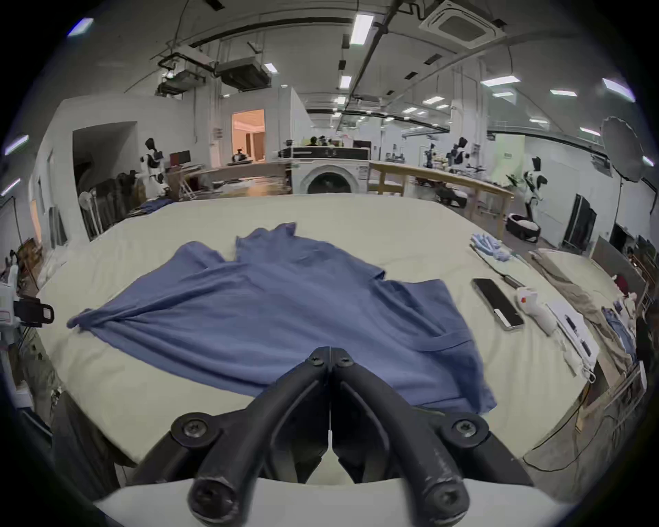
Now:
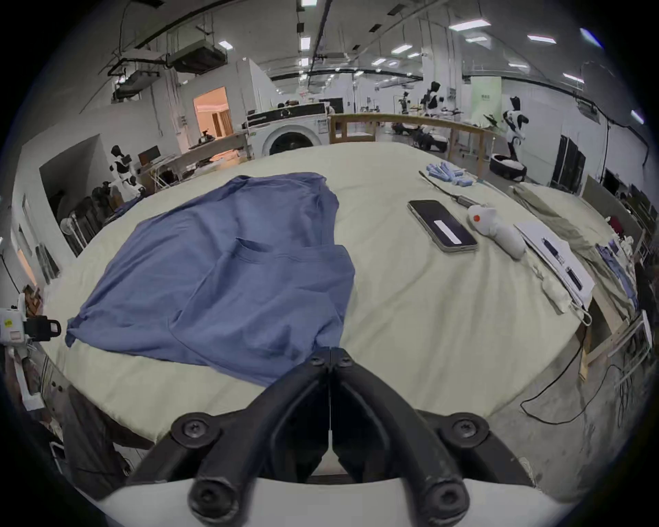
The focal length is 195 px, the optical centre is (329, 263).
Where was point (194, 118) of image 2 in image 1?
[229, 133]
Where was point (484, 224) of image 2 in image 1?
[528, 305]
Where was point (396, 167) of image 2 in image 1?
[446, 236]
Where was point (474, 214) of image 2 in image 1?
[521, 296]
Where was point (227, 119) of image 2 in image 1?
[259, 142]
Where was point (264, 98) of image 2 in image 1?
[299, 129]
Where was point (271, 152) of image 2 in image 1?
[309, 189]
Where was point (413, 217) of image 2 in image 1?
[478, 296]
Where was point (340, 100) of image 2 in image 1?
[369, 143]
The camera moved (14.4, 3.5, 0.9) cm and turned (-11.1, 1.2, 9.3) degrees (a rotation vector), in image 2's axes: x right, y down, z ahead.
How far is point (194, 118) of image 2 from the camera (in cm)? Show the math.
Same point in image 1: (229, 133)
Lens distortion: too large to triangulate
Estimated depth ~ 386.1 cm
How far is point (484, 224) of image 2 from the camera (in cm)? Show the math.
Same point in image 1: (528, 305)
Lens distortion: too large to triangulate
Estimated depth ~ 25.5 cm
